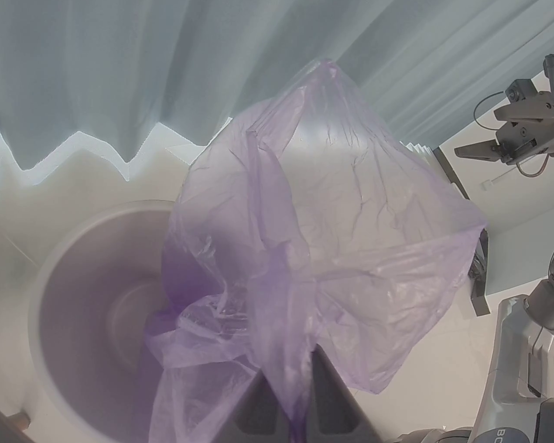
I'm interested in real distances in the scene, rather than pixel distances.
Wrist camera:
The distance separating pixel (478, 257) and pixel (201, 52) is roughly 1.745 meters.
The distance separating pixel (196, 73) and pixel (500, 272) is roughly 1.816 meters.
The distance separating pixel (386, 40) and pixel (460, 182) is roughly 1.973 meters.
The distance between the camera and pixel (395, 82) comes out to 0.651 meters.
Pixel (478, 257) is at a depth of 1.143 meters.
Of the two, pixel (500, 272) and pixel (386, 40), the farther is pixel (500, 272).
